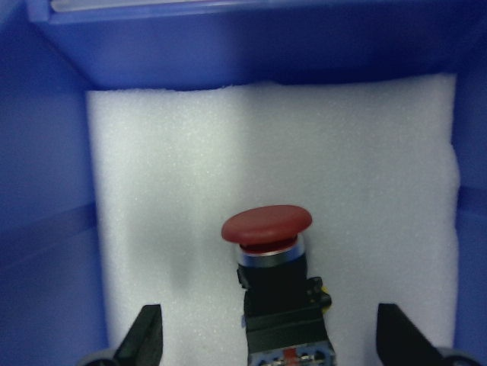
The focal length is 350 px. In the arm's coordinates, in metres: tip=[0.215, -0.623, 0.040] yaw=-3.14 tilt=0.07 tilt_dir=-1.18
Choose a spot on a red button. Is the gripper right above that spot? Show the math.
Red button: pixel (269, 228)
Spot straight below the gripper: (272, 311)
Gap right in the picture ≈ -0.001 m
Gap up in the picture ≈ 0.041 m
Picture right, in the arm's axes = (cos(yaw), sin(yaw)) = (cos(-3.14), sin(-3.14)) = (-1.000, -0.002)
Picture up, in the arm's axes = (-sin(yaw), cos(yaw)) = (0.002, -1.000)
Move = gap right * picture right + gap up * picture up = -0.001 * (-1.000, -0.002) + 0.041 * (0.002, -1.000) = (0.001, -0.041) m
Goal = tip + move = (0.215, -0.623) + (0.001, -0.041) = (0.216, -0.664) m
Length of the move = sqrt(0.001^2 + (-0.041)^2) = 0.041 m
Lined up (within 0.02 m)? 0.041 >= 0.02, so no
